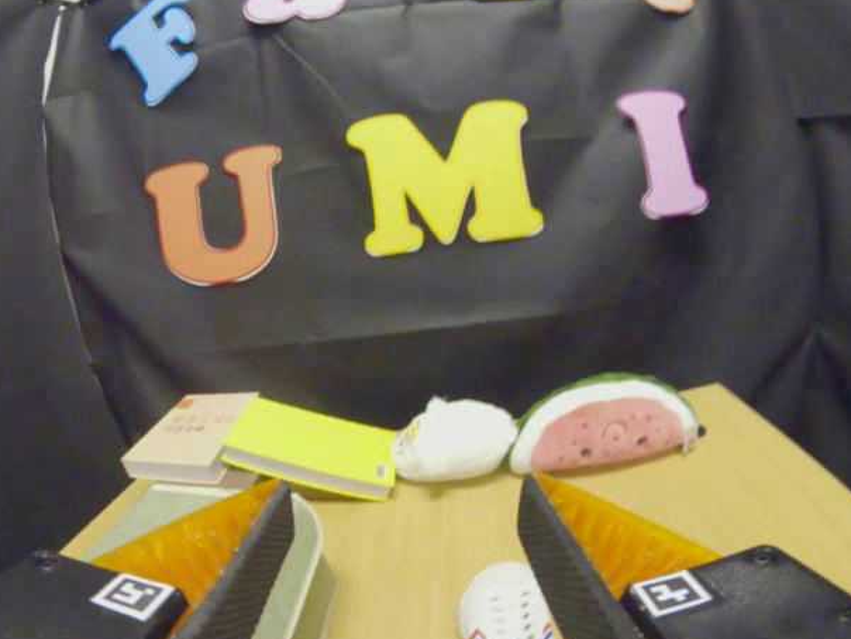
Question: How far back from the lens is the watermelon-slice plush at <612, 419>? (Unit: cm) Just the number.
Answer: 57.3

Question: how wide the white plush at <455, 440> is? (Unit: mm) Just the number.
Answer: 166

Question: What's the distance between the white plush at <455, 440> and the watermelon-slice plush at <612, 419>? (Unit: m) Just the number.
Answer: 0.224

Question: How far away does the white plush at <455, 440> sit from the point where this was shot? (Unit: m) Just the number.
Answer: 0.599

